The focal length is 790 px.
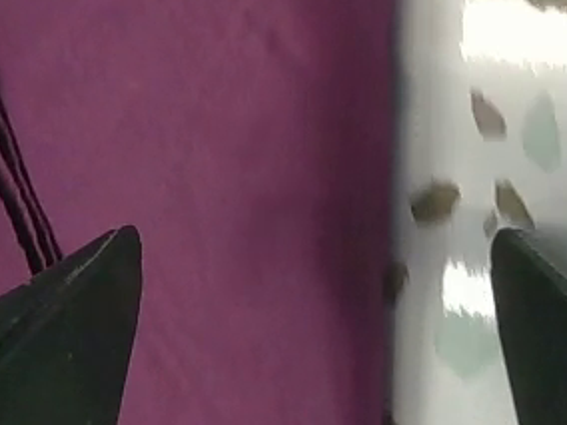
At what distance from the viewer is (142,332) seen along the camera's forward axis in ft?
0.815

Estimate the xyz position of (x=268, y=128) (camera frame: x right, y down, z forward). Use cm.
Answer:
(-0.3, -2.0, 18.4)

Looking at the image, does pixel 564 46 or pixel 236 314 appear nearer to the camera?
pixel 564 46

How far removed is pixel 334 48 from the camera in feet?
0.535

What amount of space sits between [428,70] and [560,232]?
0.042 metres

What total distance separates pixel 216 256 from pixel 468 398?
0.076 metres

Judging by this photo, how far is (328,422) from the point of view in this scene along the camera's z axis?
0.186 meters

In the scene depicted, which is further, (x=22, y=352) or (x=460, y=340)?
(x=460, y=340)

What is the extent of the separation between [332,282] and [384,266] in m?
0.012

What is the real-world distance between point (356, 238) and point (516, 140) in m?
0.042

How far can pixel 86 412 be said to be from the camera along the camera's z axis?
0.385 feet

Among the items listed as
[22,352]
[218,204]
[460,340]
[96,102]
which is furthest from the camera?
[96,102]

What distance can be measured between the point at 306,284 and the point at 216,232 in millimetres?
36

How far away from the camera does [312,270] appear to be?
17.9 cm

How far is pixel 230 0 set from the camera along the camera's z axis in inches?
7.42

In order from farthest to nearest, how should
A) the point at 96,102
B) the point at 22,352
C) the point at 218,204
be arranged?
the point at 96,102
the point at 218,204
the point at 22,352

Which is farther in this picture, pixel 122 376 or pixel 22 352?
pixel 122 376

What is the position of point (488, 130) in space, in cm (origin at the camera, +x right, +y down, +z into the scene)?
(4.0, -1.6, 14.9)

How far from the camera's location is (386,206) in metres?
0.170

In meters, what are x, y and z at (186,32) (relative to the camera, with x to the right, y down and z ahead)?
(-0.025, -0.047, 0.206)

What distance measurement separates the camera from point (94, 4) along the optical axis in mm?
243

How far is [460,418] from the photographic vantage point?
0.167 m
